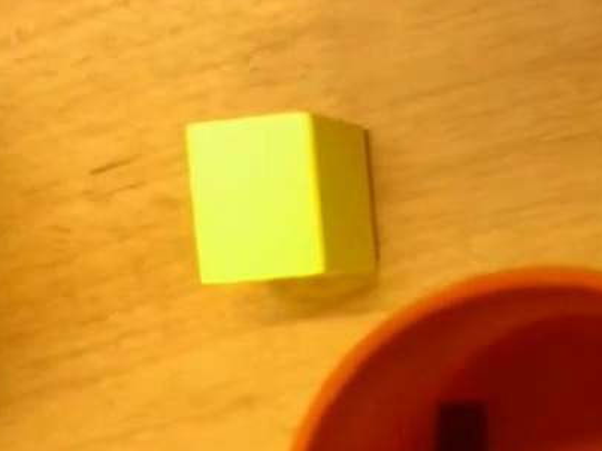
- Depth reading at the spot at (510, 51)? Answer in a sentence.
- The spot at (510, 51) has a depth from the camera of 0.251 m.
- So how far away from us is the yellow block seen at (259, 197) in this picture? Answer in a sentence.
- Judging by eye, the yellow block seen at (259, 197) is 0.237 m from the camera.
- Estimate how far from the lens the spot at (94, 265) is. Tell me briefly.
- The spot at (94, 265) sits 0.279 m from the camera.
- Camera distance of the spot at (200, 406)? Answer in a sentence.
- In this image, the depth of the spot at (200, 406) is roughly 0.271 m.
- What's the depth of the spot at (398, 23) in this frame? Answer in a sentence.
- The estimated depth of the spot at (398, 23) from the camera is 0.259 m.
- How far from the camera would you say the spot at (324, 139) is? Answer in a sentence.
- From where the picture was taken, the spot at (324, 139) is about 0.239 m away.
